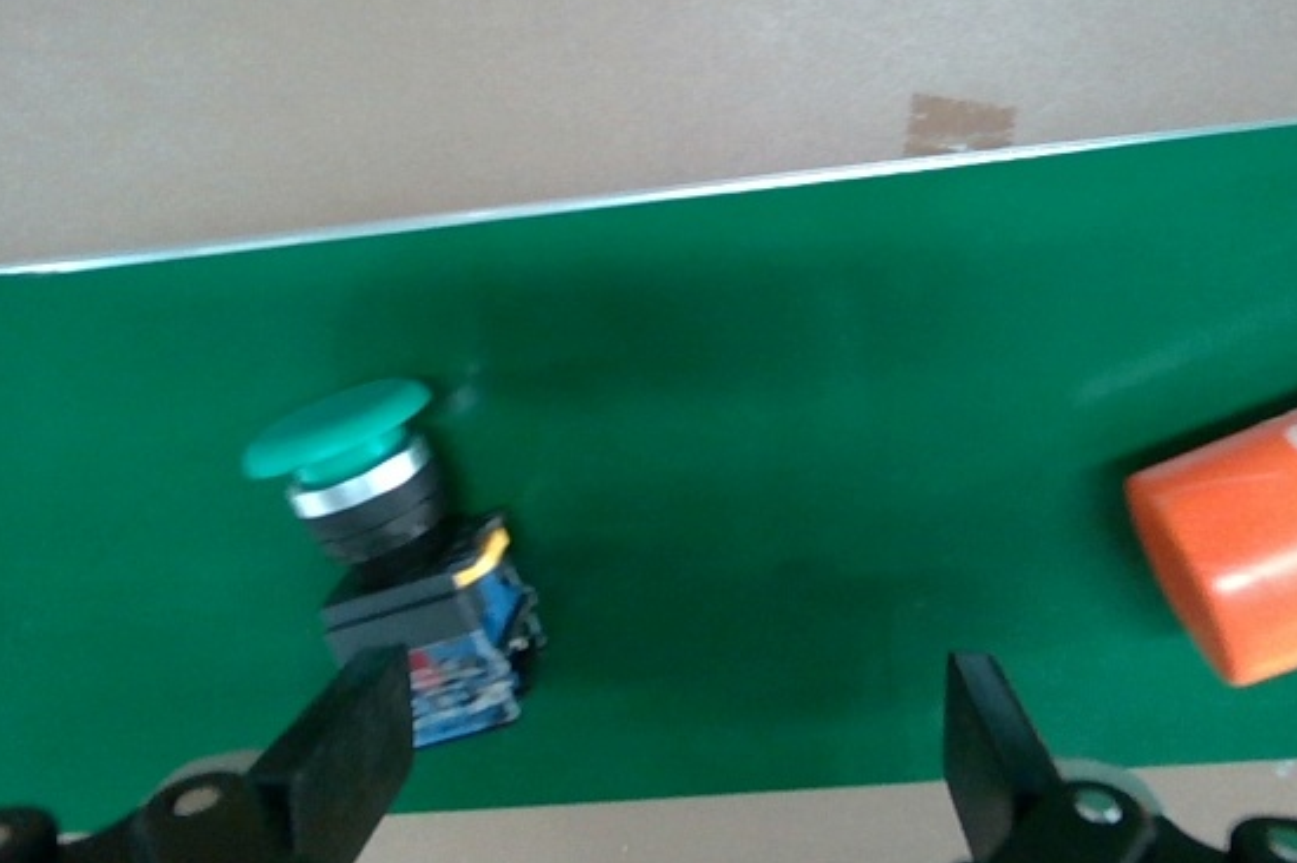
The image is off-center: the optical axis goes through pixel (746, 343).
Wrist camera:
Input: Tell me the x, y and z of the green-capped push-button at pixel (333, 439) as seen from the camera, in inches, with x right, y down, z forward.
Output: -3.5, 0.8, 7.6
